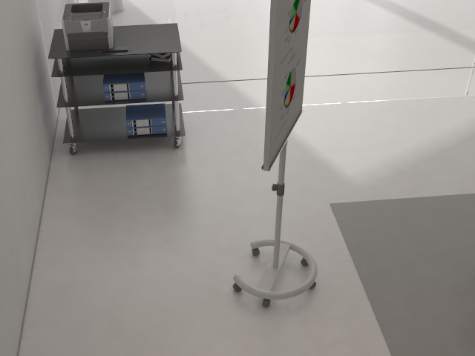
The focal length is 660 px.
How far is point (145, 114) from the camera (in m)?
5.349
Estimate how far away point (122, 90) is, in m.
5.196
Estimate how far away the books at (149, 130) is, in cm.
543.2
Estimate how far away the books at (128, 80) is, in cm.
519.0
